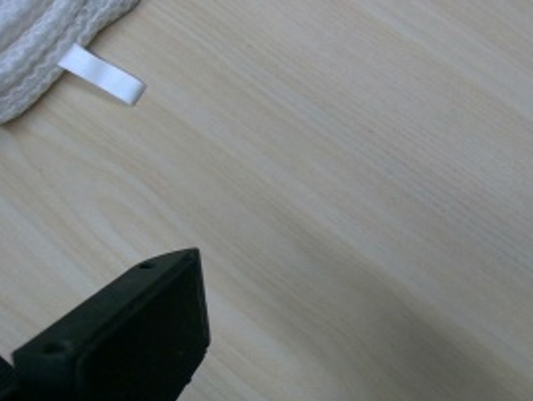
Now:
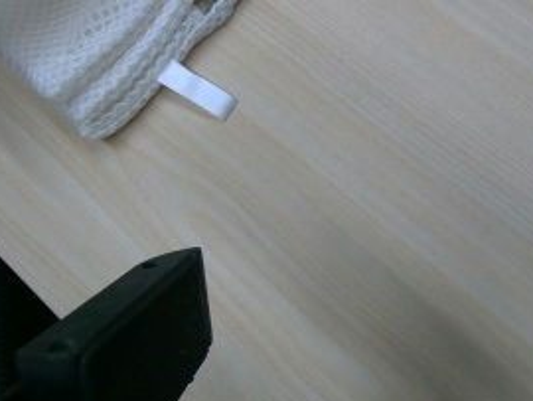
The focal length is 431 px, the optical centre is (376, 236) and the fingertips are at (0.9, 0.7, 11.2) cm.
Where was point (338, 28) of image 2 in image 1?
[247, 15]
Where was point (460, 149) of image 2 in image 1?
[366, 127]
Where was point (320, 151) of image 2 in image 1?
[230, 133]
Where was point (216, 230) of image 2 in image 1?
[125, 214]
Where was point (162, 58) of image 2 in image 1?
[63, 42]
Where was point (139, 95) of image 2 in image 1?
[39, 80]
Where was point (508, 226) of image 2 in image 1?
[413, 198]
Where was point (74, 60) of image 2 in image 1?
out of view
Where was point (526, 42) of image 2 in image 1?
[425, 27]
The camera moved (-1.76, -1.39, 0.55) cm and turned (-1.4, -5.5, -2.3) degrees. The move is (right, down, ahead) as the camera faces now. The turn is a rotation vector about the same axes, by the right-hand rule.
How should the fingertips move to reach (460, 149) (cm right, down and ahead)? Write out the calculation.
In image 1: (366, 127)
Lens distortion: small
Without the rotation = (366, 127) rotated by (1.4, 5.5, 2.3) degrees = (412, 116)
Parallax in x = 412 − 460 = -48 px
Pixels from centre = 412 − 376 = 36 px
Depth = (focal length × move right − pixels from centre × move ahead) ÷ parallax = (431 × (-1.76) − 36 × 0.55) ÷ (-48) = (-758.56 − 19.8) ÷ (-48) = -778.36 ÷ (-48) = 16.2 cm
Right of the camera = (x − centre x) × depth ÷ focal length = (460 − 376) × 16.2 ÷ 431 = 3.2 cm
Down from the camera = (y − centre y) × depth ÷ focal length = (149 − 236) × 16.2 ÷ 431 = -3.3 cm
Offset = (right, down, depth) − fingertips = (3.2, -3.3, 16.2) − (0.9, 0.7, 11.2) = (2.3, -4.0, 5.0) cm
Between the fingers? no
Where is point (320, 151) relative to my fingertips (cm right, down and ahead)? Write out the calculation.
In image 1: (230, 133)
Lens distortion: small
Without the rotation = (230, 133) rotated by (1.4, 5.5, 2.3) degrees = (278, 120)
Parallax in x = 278 − 320 = -42 px
Pixels from centre = 278 − 376 = -98 px
Depth = (focal length × move right − pixels from centre × move ahead) ÷ parallax = (431 × (-1.76) − (-98) × 0.55) ÷ (-42) = (-758.56 − (-53.9)) ÷ (-42) = -704.66 ÷ (-42) = 16.8 cm
Right of the camera = (x − centre x) × depth ÷ focal length = (320 − 376) × 16.8 ÷ 431 = -2.2 cm
Down from the camera = (y − centre y) × depth ÷ focal length = (151 − 236) × 16.8 ÷ 431 = -3.3 cm
Offset = (right, down, depth) − fingertips = (-2.2, -3.3, 16.8) − (0.9, 0.7, 11.2) = (-3.1, -4.0, 5.6) cm
Between the fingers? no
